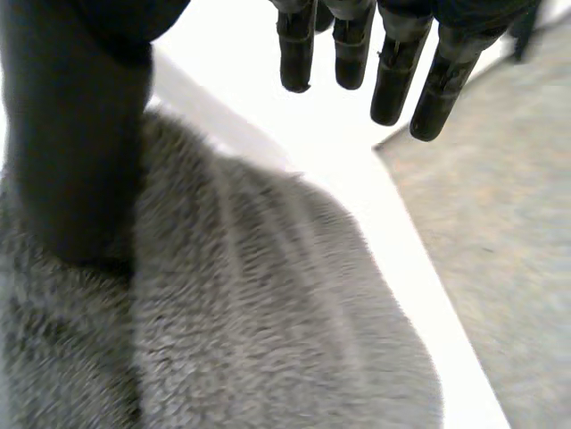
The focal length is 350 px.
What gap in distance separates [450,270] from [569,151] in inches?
11.20

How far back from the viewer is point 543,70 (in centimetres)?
68.1

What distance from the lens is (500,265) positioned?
1.984ft

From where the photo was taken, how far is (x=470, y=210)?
2.219 feet

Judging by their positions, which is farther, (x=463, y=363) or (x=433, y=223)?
(x=433, y=223)

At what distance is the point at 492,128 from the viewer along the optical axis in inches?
27.84

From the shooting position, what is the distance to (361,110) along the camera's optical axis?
0.785 meters

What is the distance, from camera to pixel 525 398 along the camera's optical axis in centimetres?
51.7

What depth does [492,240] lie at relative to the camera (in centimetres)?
62.8

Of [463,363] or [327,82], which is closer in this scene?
[463,363]

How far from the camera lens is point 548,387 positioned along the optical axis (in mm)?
505

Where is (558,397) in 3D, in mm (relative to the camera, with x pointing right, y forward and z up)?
(391, 495, -263)

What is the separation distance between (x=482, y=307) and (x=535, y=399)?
0.145 metres

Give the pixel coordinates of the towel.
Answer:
[268,339]

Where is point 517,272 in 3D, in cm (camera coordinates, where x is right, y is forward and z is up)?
(39.5, 58.4, -10.1)

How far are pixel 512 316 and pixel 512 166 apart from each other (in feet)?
0.903

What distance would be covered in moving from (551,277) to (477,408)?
24.5 centimetres
